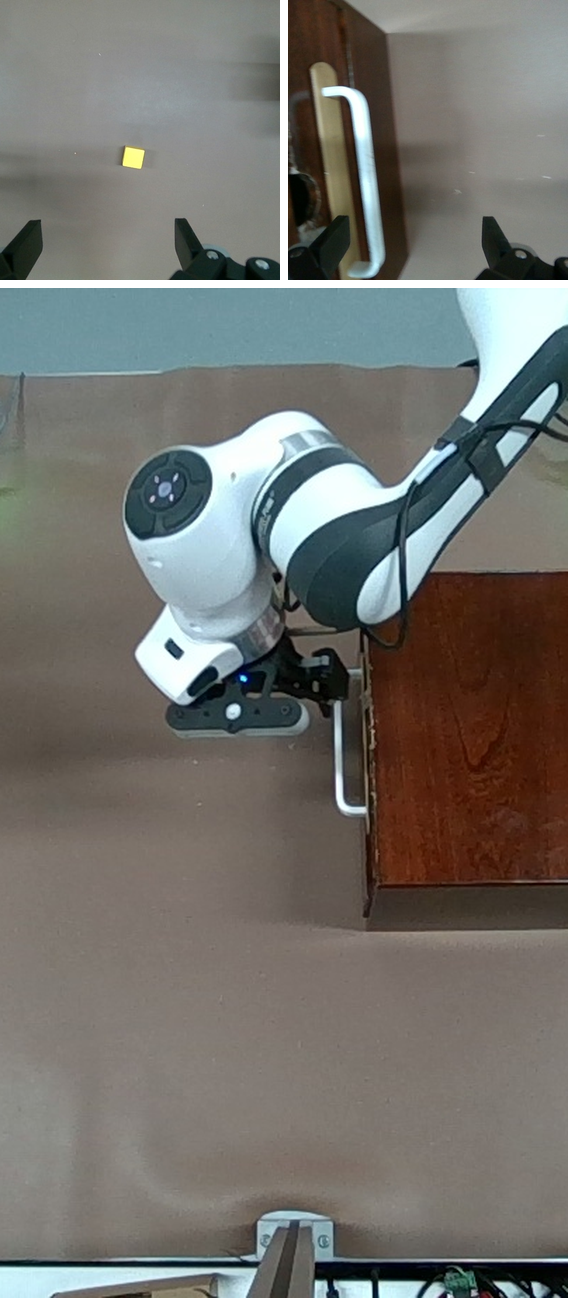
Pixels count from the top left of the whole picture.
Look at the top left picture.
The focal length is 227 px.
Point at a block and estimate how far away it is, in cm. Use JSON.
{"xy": [133, 157], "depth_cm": 57.9}
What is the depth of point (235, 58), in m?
0.600
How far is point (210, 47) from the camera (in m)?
0.596
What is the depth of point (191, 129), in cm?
62.1
